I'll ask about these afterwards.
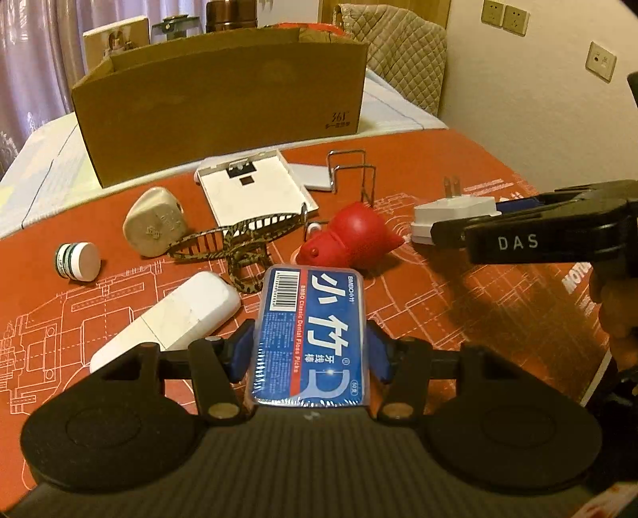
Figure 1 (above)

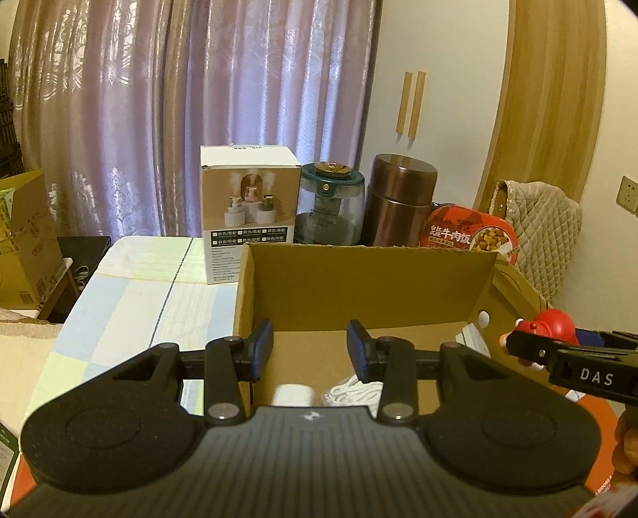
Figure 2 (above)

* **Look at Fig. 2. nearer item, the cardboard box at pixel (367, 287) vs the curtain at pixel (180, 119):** cardboard box
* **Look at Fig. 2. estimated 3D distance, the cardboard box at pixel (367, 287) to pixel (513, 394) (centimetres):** 29
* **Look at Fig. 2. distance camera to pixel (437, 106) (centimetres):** 70
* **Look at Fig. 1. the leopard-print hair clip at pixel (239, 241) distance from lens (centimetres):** 22
